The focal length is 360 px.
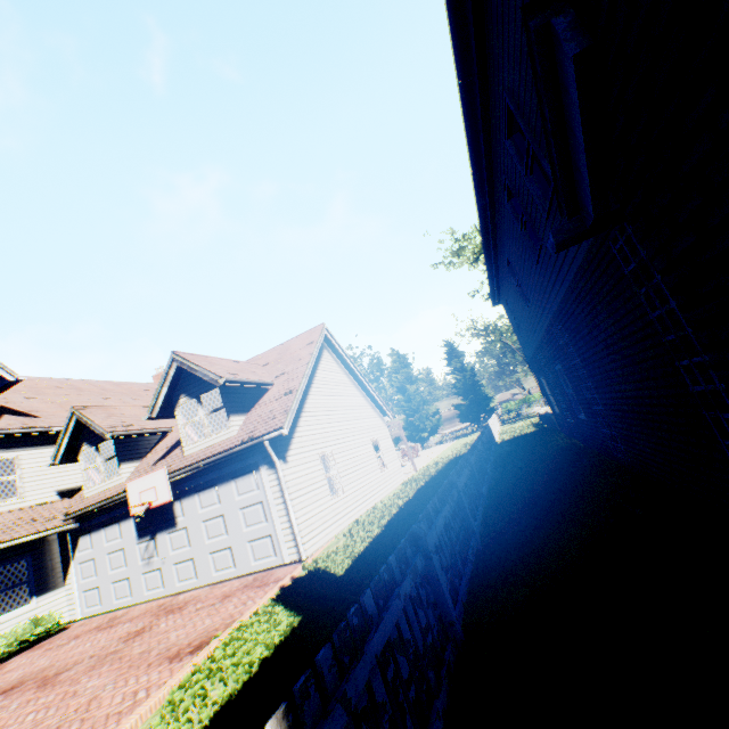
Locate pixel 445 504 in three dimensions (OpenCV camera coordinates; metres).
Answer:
(1.17, 2.00, 5.22)

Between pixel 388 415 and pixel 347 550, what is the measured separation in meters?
11.2

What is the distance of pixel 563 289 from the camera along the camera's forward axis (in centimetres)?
654

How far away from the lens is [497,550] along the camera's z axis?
5559mm

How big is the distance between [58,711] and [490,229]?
44.6ft

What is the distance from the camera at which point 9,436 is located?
13.2 m

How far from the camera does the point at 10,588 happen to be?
38.3 ft

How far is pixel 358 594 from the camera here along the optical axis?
5.82 meters

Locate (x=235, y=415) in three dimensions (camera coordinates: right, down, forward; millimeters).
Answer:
(-4073, 1597, 11484)

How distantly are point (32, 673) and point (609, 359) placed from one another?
547 inches

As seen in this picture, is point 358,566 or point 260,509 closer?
point 358,566

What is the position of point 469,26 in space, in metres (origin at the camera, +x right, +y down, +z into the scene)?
(1.41, -4.53, 4.89)

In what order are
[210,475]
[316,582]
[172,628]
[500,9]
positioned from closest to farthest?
[500,9] → [316,582] → [172,628] → [210,475]

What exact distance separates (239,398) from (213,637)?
269 inches

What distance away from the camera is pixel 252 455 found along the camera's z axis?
1062 centimetres

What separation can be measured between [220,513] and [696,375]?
37.4ft

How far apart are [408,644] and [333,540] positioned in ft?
28.1

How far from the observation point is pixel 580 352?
7.23 metres

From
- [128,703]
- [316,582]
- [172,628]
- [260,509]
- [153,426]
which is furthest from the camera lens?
[153,426]

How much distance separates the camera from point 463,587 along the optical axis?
4.38 meters

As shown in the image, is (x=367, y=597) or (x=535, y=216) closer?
(x=367, y=597)

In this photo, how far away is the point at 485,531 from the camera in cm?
675

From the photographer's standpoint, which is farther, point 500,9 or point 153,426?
point 153,426
